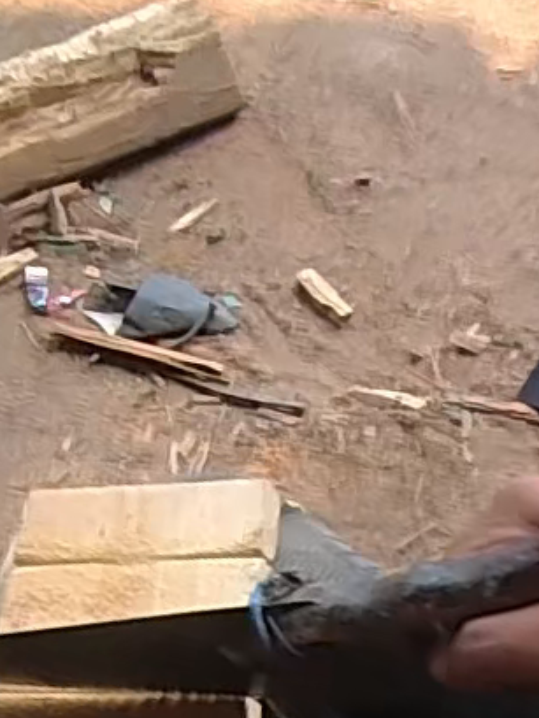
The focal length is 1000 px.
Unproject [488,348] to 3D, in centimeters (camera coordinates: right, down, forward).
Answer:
(14.3, -0.6, 66.8)

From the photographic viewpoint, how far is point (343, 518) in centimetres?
60.1

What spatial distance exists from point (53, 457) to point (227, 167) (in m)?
0.256

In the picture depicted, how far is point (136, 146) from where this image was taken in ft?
2.384

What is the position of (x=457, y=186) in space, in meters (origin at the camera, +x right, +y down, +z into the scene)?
(0.134, -0.124, 0.735)

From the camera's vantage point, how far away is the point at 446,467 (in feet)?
2.035

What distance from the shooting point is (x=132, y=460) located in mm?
620

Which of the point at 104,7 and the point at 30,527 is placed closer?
the point at 30,527

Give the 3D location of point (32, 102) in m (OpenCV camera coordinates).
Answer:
(-0.171, -0.184, 0.713)

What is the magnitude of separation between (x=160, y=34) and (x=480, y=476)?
394 mm

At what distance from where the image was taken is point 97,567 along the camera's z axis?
0.459 meters

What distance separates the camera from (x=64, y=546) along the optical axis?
18.55 inches

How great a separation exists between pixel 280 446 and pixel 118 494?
0.173 m

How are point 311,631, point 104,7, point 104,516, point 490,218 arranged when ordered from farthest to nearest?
point 104,7 → point 490,218 → point 104,516 → point 311,631

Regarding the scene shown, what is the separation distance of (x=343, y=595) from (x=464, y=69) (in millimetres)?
558

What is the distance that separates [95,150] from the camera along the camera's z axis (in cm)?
71.7

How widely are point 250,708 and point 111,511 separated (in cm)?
11.4

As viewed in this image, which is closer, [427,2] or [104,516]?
[104,516]

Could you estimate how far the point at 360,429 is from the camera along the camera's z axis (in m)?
0.630

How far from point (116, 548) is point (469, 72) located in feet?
1.642

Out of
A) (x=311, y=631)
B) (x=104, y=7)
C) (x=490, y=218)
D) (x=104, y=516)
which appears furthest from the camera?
(x=104, y=7)

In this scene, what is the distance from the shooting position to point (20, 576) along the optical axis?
47.1 centimetres
